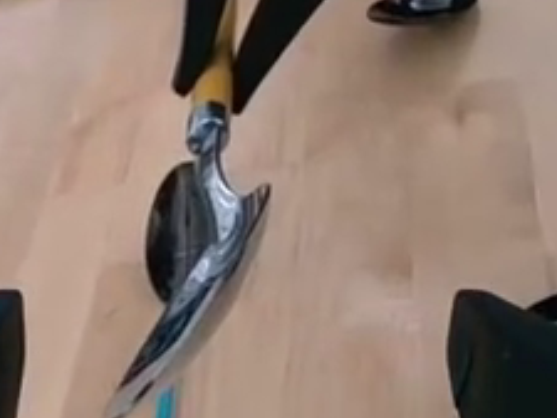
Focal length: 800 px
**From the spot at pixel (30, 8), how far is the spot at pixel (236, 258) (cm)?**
43.6 cm

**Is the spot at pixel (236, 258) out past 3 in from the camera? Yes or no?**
yes

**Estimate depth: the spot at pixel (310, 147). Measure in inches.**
14.7 in

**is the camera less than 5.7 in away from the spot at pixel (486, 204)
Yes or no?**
no

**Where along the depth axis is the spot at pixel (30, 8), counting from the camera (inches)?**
21.5 in

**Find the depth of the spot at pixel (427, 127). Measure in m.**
0.360 m

